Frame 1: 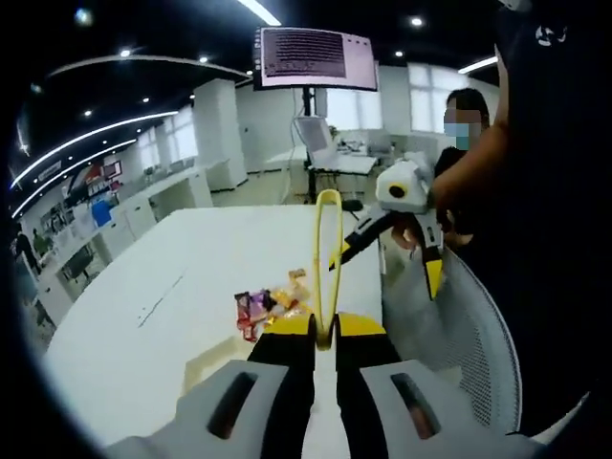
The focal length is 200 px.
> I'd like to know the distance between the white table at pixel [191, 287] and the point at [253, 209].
About 51.3 cm.
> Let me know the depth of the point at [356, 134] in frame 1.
About 378.6 cm.
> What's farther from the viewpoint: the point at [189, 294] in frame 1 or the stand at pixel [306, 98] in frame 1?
The stand at pixel [306, 98] in frame 1.
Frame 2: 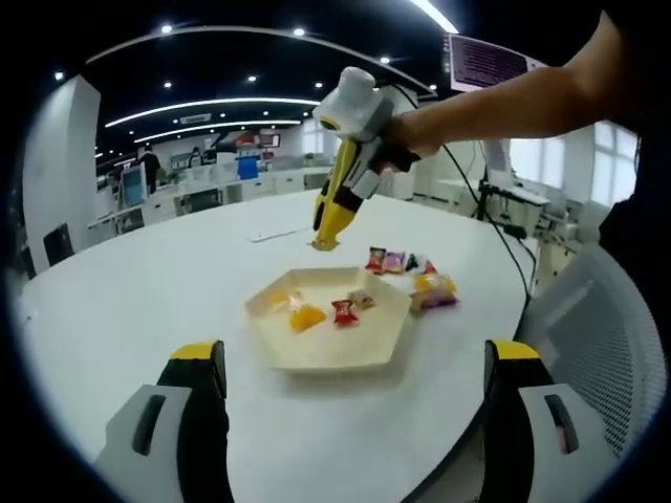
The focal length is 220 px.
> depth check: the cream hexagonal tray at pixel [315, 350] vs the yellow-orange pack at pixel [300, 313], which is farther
The yellow-orange pack.
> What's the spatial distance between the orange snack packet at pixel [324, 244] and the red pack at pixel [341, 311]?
About 9.2 cm.
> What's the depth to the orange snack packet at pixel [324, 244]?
About 26.9 cm.
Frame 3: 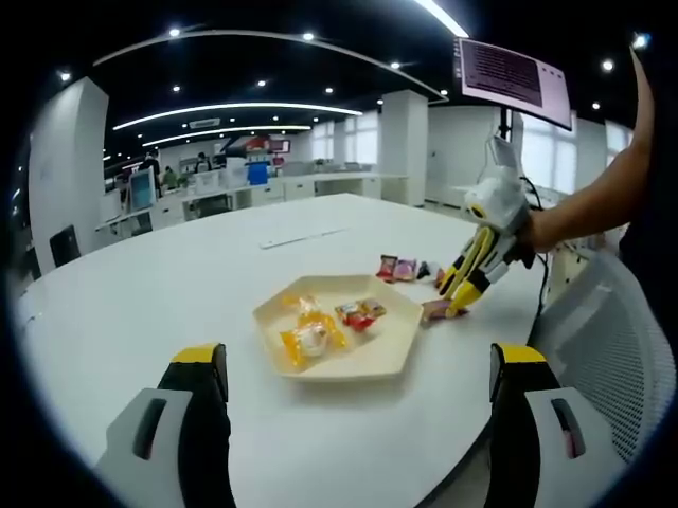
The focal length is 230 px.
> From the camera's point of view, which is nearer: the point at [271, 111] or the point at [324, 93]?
The point at [324, 93].
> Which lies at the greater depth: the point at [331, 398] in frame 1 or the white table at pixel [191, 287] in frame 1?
The white table at pixel [191, 287] in frame 1.
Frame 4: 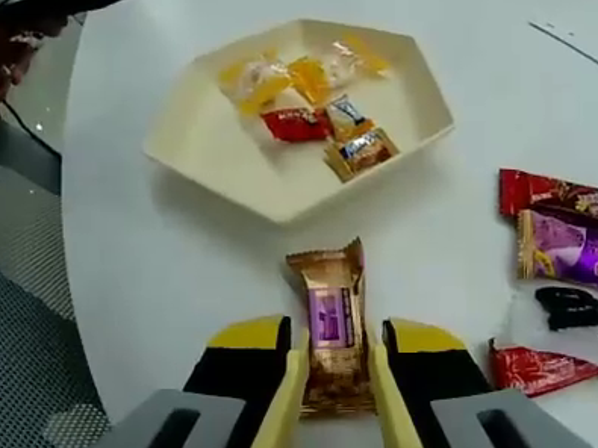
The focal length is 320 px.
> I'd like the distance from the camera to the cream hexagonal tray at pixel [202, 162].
About 21.6 cm.
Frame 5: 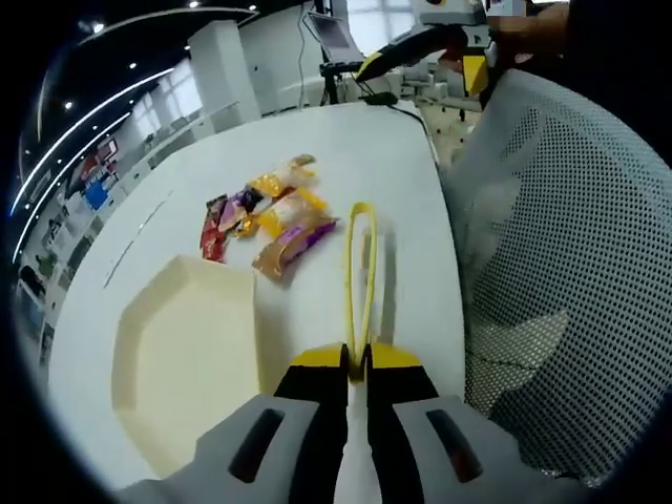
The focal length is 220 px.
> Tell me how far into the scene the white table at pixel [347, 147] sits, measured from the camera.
About 35.3 cm.
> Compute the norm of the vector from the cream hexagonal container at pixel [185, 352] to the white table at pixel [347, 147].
About 36.9 cm.
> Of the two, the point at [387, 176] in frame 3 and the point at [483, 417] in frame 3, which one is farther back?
The point at [387, 176] in frame 3.
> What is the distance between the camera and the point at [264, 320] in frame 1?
About 37.1 cm.
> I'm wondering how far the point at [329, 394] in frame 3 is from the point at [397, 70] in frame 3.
About 405.0 cm.
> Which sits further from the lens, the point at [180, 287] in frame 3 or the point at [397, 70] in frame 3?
The point at [397, 70] in frame 3.
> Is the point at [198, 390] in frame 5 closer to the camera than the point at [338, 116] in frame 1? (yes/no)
Yes.
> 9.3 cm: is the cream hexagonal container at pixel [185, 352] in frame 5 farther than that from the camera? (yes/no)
Yes.
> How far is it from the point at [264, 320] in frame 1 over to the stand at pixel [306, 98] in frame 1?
About 92.8 cm.
